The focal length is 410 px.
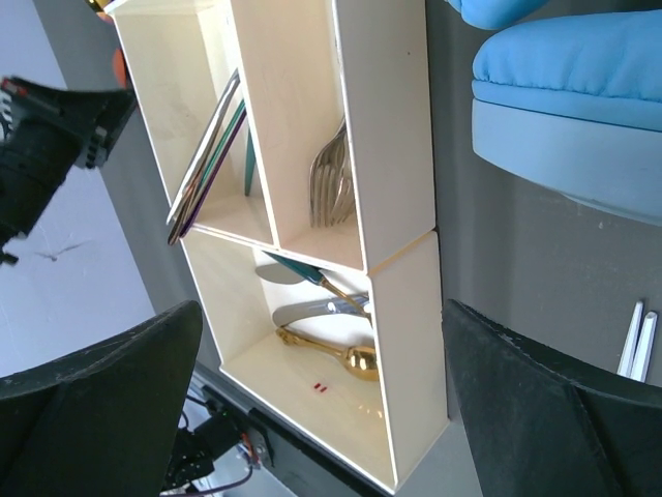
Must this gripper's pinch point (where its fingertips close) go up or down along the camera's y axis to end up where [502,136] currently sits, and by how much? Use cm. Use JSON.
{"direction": "up", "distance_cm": 5.7}

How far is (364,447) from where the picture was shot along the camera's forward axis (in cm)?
30.4

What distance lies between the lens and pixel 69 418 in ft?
0.240

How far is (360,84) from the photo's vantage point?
0.187 m

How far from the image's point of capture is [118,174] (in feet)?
2.067

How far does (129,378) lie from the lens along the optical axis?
95mm

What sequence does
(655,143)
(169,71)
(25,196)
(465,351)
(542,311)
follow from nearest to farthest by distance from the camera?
(655,143) → (465,351) → (542,311) → (169,71) → (25,196)

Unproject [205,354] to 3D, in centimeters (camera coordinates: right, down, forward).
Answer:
(-21.1, 17.4, 68.2)

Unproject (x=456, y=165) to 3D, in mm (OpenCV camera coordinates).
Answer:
(73, -50, 233)

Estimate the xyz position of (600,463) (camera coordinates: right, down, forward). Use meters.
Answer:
(0.043, 0.034, 0.064)

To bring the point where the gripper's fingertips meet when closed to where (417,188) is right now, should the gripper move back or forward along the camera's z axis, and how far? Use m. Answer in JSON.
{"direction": "forward", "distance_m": 0.085}

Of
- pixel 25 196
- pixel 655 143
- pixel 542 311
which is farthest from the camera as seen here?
pixel 25 196

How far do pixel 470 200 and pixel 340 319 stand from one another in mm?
172

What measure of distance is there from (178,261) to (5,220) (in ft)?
0.828

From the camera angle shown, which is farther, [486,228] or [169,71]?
[169,71]

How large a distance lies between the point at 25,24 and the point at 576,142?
848 mm

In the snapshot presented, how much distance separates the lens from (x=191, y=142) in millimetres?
360

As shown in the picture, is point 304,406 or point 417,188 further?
point 304,406

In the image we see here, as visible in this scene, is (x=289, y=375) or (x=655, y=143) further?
(x=289, y=375)

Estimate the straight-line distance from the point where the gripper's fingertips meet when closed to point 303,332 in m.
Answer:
0.276

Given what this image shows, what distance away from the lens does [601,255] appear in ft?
0.646

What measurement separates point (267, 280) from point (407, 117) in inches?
9.86

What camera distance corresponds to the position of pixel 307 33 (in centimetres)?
24.7

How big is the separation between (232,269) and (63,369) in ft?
1.080

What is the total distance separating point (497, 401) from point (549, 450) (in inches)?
0.94

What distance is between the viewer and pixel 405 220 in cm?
23.2

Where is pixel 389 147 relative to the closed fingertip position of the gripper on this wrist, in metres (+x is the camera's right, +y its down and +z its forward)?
(0.034, -0.074, 0.060)
